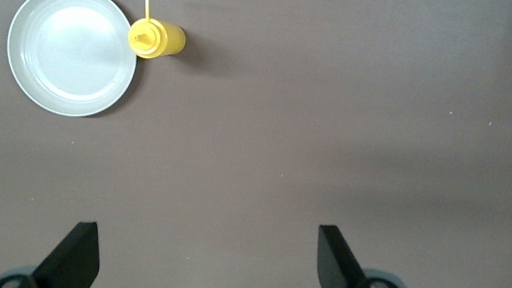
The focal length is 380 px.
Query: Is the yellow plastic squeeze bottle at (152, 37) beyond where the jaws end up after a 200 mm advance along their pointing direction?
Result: Yes.
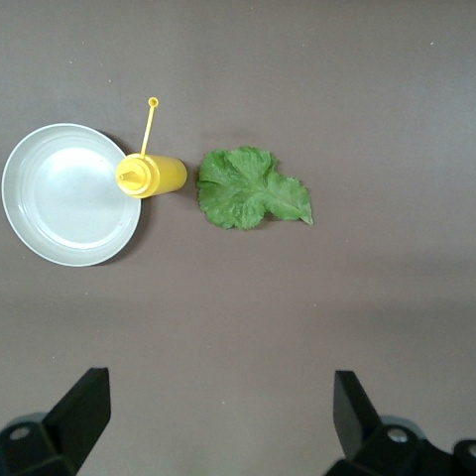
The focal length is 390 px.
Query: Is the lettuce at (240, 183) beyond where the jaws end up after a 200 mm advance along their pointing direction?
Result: Yes.
